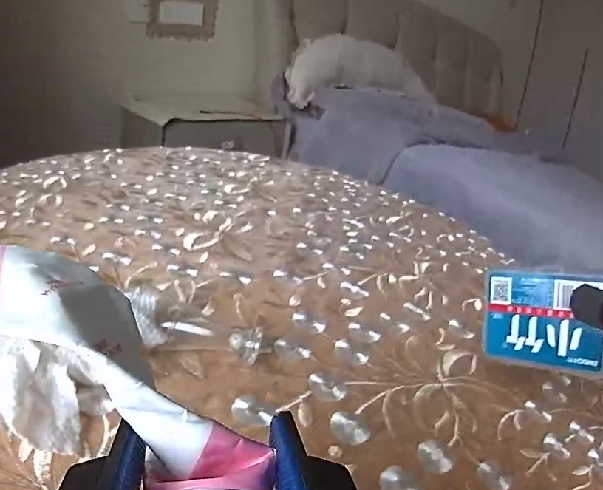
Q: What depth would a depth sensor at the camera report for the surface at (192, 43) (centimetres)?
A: 155.4 centimeters.
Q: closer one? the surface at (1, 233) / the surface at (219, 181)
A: Should be the surface at (1, 233).
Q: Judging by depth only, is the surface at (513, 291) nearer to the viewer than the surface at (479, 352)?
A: yes
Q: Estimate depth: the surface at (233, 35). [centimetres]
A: 163.7 centimeters.
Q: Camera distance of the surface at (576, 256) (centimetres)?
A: About 90.3 centimeters from the camera.
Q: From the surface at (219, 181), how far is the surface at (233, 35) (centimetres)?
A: About 131.3 centimeters.
